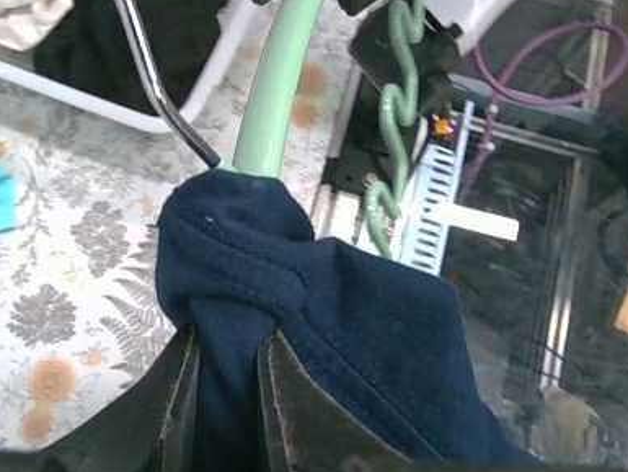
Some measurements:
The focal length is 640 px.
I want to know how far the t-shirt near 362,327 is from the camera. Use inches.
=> Approx. 5.9in
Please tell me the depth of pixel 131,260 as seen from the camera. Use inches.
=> Approx. 23.0in
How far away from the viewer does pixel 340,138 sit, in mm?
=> Approx. 648mm
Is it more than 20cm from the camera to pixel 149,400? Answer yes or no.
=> No
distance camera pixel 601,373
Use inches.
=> Approx. 24.8in
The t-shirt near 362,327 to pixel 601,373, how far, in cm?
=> Approx. 55.6cm
